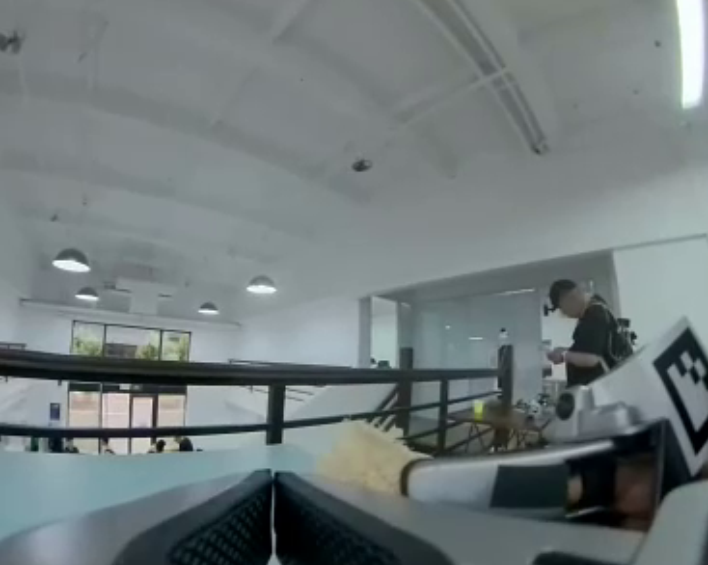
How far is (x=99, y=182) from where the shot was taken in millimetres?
3198

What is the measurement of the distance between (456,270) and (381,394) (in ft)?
6.214

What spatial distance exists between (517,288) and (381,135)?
302.5cm

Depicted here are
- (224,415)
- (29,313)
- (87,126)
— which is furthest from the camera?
(224,415)

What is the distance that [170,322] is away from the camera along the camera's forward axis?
17.910ft

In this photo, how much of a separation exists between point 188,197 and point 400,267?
11.534 feet

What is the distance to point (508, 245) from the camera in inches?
139.62

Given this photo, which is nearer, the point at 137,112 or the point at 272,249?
the point at 137,112

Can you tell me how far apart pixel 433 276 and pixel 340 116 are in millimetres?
2350

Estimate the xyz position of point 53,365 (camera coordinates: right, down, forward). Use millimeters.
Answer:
(-807, 208, 500)

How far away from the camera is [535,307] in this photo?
4.427m

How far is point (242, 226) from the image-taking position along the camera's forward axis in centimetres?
519.0

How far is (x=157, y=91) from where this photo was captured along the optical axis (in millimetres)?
2385

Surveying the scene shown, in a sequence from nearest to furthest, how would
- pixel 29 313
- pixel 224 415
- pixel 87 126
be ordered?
pixel 87 126 < pixel 29 313 < pixel 224 415

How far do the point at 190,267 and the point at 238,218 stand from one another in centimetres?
195.5

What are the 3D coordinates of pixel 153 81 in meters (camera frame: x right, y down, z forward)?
(-1.841, -2.158, 2.257)

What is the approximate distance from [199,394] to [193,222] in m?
4.380

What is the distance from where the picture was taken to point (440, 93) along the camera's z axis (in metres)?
2.936

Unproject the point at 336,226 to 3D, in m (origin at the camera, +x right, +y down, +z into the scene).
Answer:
(-0.305, -1.058, 5.592)

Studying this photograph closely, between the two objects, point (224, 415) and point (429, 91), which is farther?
point (224, 415)

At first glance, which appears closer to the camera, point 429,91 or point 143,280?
point 429,91

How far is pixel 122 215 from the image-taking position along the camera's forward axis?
402.0 centimetres

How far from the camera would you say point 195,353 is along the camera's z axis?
5657 mm
